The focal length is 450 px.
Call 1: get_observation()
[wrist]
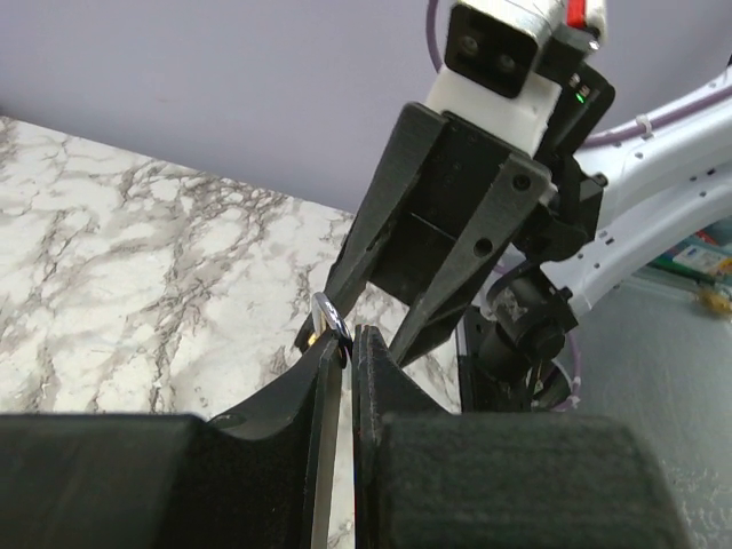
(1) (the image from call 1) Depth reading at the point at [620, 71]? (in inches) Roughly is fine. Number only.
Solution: 23
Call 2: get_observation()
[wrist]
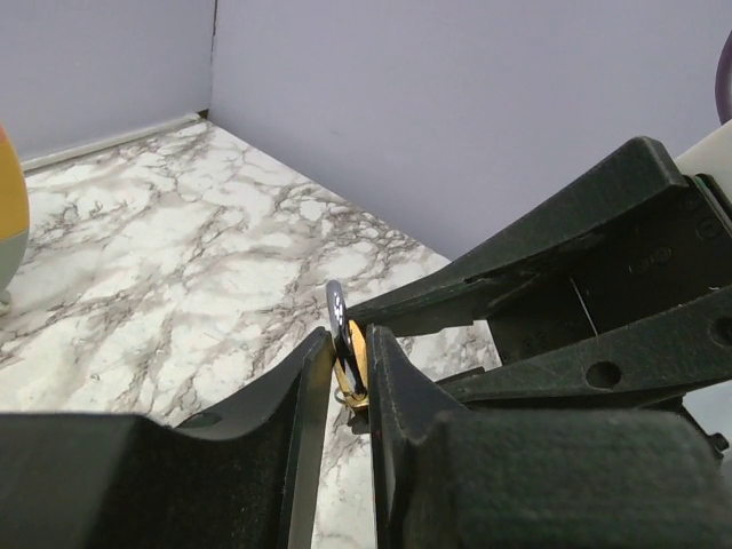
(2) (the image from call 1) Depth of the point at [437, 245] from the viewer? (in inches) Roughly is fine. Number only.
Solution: 9
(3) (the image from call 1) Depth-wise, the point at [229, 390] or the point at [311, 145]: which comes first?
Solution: point at [229, 390]
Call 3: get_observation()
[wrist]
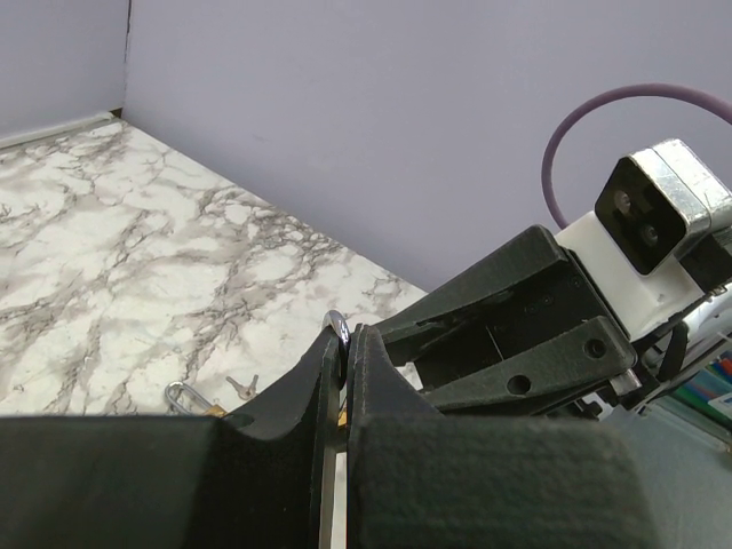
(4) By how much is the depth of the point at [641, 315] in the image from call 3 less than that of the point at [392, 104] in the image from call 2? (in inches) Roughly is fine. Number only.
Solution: 19
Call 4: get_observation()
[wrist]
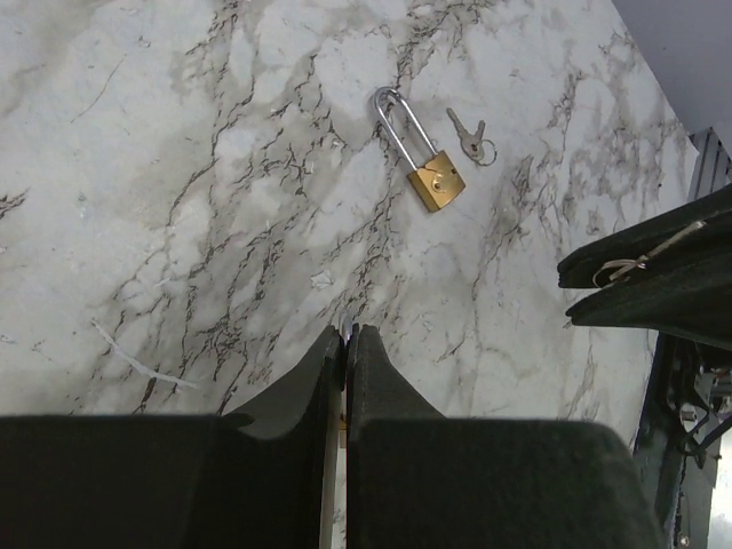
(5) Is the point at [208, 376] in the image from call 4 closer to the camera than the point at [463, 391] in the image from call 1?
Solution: yes
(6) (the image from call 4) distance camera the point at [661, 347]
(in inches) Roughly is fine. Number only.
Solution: 15
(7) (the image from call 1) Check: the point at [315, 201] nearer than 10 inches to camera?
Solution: no
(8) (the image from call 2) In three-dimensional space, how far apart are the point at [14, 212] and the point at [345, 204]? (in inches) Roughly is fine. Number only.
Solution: 18
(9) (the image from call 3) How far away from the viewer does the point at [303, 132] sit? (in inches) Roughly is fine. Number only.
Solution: 29
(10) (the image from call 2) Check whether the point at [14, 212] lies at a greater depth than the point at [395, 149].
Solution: no
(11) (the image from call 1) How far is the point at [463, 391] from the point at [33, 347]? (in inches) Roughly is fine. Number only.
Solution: 17
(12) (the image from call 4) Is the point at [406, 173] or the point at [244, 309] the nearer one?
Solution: point at [244, 309]
